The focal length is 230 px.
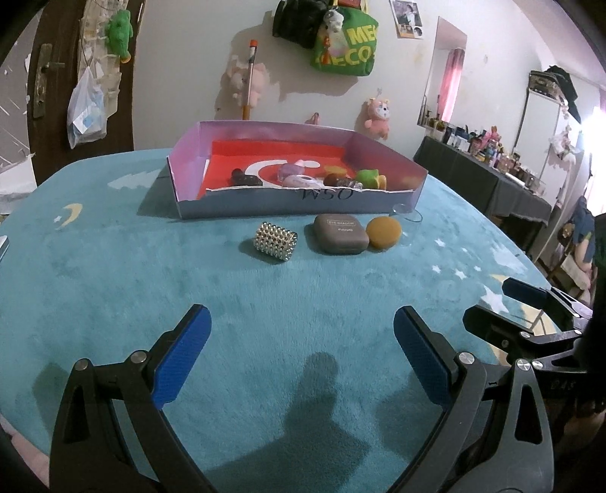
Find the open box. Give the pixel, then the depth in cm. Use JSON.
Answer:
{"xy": [295, 200], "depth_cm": 23.8}

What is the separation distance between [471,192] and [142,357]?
136.2cm

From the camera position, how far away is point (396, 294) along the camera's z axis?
0.599 feet

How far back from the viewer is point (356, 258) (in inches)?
8.47

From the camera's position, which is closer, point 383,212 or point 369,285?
point 369,285

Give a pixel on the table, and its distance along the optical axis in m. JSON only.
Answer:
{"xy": [114, 288], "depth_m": 0.137}

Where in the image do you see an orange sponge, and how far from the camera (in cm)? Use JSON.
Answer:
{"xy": [383, 232], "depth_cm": 22.5}

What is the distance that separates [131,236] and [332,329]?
202 millimetres

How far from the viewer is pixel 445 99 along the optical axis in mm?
1149

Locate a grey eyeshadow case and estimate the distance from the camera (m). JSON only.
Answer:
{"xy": [341, 234], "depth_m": 0.212}

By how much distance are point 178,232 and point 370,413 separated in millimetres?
216

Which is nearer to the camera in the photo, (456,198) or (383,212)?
(383,212)

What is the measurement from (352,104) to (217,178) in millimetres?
1170

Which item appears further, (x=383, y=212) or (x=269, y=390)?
(x=383, y=212)

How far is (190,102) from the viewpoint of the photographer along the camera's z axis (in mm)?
988

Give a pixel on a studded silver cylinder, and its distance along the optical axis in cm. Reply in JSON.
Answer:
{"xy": [275, 241], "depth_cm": 18.9}

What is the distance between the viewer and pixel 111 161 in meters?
0.347

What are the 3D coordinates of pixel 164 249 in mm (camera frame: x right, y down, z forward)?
(-121, 6, 183)

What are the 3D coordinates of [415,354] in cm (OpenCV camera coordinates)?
(4.9, 4.8, 8.3)

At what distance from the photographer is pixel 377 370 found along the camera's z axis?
12.6cm

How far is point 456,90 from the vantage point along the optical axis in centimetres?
110.4

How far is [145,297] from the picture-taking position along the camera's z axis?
5.52 inches
